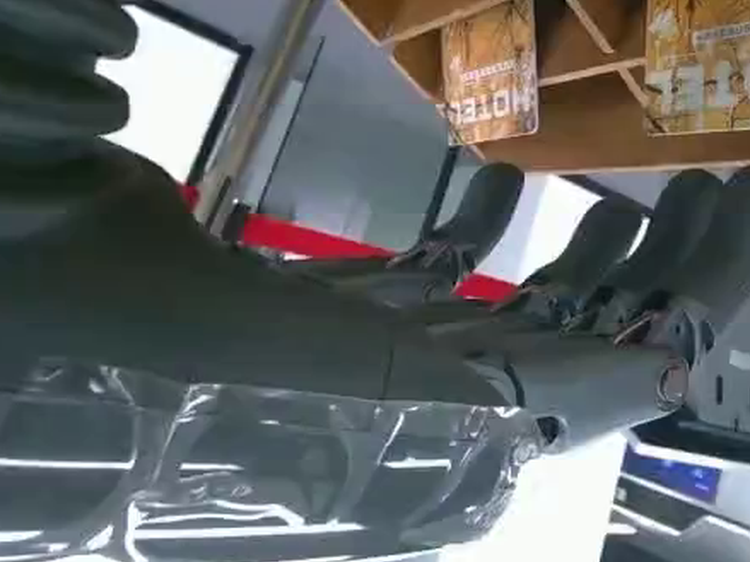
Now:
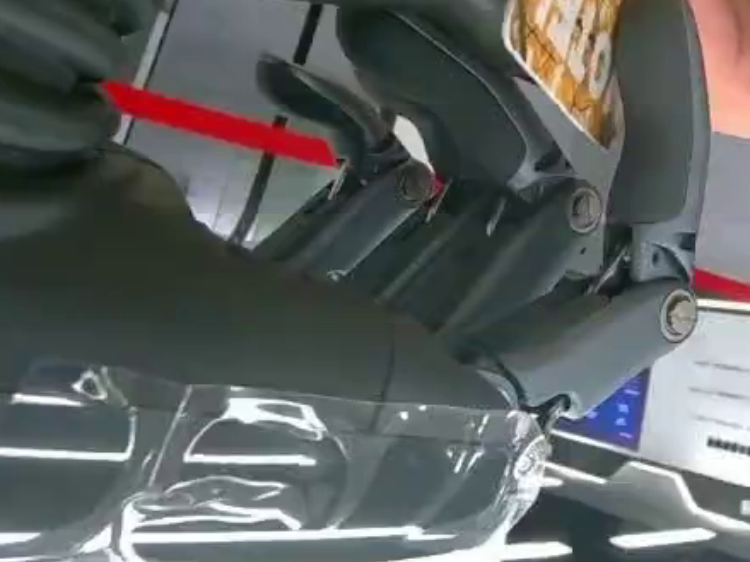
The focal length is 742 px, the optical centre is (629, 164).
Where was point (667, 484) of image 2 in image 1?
[743, 543]
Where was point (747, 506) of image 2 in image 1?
out of view
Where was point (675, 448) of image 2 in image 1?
out of view
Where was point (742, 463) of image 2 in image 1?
out of view
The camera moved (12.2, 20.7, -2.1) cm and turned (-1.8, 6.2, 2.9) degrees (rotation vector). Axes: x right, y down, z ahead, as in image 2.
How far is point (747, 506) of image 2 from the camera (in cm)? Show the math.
Match in image 1: out of view, so can't triangulate
Depth ≈ 675.9 cm
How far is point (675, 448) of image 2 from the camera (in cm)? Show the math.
Match in image 1: out of view, so can't triangulate
Depth ≈ 737.3 cm
